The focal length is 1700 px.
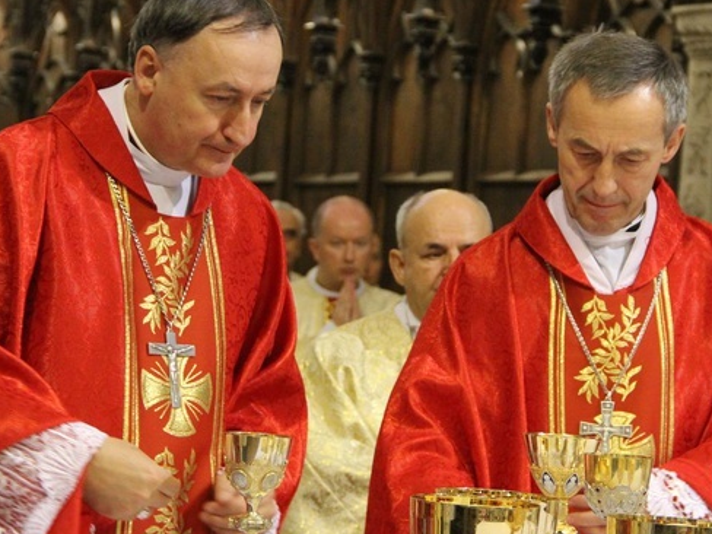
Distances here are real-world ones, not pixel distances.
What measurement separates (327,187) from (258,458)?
27.2ft

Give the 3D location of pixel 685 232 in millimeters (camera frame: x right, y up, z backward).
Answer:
(744, 78, -3838)

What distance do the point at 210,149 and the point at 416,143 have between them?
23.8ft

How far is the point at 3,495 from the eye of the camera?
119 inches

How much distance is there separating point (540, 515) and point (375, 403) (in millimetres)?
3274

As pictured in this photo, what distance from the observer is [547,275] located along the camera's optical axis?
3746mm

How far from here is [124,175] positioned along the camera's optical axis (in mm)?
3483

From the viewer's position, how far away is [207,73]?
330cm

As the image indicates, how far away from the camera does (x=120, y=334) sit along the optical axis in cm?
341

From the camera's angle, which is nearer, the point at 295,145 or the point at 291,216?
the point at 291,216

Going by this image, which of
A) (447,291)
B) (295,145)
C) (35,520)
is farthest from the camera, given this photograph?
(295,145)

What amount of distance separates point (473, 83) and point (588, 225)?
6.52 m

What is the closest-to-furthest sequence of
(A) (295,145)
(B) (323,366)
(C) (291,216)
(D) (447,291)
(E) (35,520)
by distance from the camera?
(E) (35,520)
(D) (447,291)
(B) (323,366)
(C) (291,216)
(A) (295,145)

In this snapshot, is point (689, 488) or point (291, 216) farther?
point (291, 216)

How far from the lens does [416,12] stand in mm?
10129

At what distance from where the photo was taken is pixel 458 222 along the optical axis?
5415mm

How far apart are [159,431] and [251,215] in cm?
56

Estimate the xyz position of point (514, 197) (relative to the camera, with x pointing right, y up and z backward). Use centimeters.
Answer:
(92, 40, -986)

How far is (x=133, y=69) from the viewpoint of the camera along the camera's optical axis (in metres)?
3.48

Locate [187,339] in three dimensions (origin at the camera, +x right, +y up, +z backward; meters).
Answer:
(-0.35, -0.15, -3.50)

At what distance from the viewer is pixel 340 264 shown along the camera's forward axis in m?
8.26

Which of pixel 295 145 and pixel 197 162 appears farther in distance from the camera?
pixel 295 145

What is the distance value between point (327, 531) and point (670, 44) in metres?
4.08
